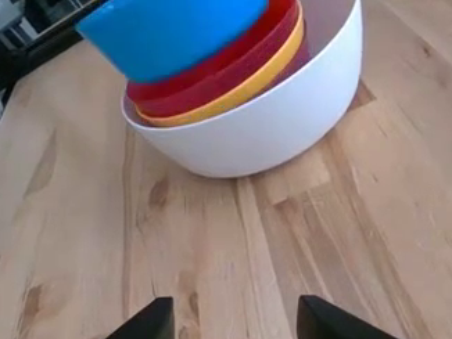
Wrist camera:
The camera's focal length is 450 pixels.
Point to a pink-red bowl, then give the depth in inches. (x=212, y=67), 10 inches
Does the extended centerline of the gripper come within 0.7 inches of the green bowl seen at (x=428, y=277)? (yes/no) No green bowl in view.
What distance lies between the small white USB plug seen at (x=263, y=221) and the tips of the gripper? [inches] Can't see any small white USB plug.
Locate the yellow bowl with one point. (x=237, y=93)
